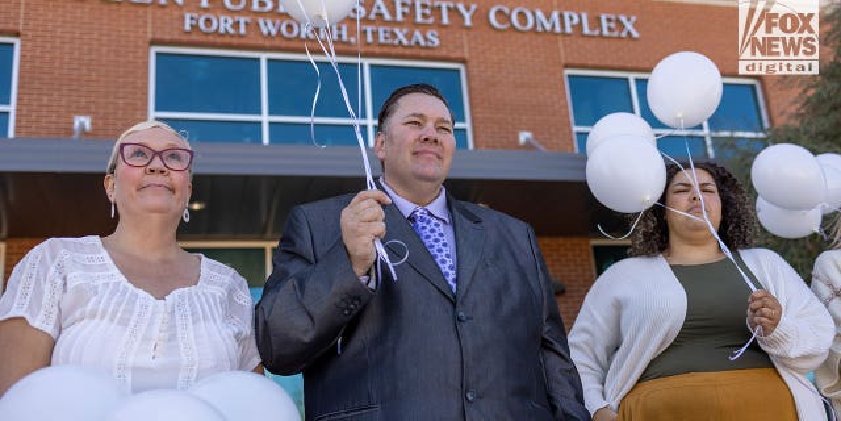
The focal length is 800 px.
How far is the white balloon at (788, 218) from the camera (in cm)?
470.7
